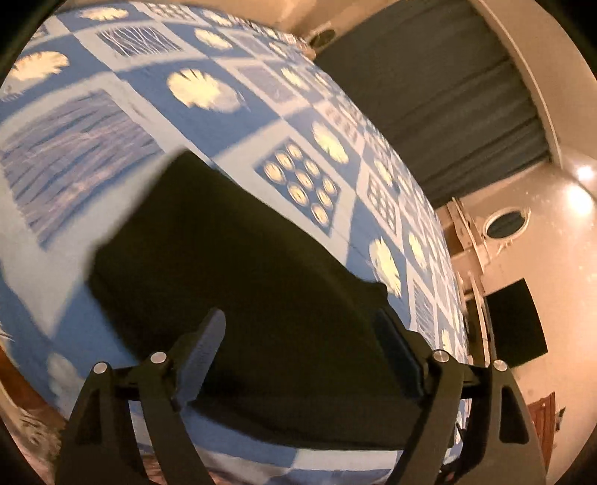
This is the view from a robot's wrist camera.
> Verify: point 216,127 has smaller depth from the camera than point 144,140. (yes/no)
no
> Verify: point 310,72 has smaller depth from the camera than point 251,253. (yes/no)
no
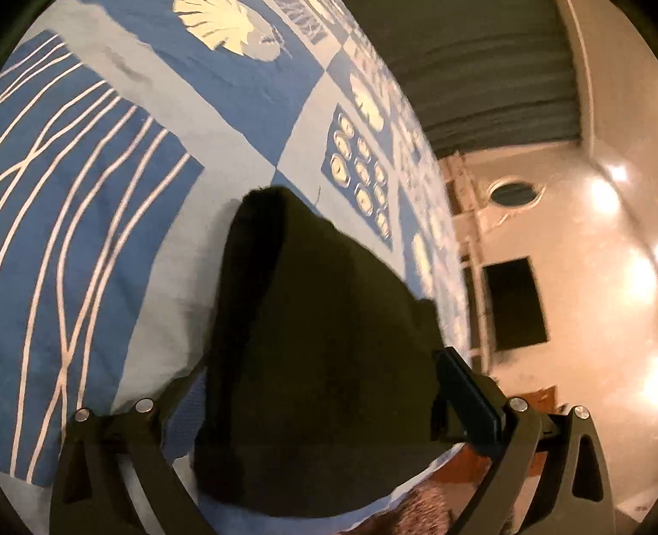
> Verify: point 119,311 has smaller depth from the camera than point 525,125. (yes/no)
yes
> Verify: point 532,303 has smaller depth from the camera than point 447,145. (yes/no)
yes
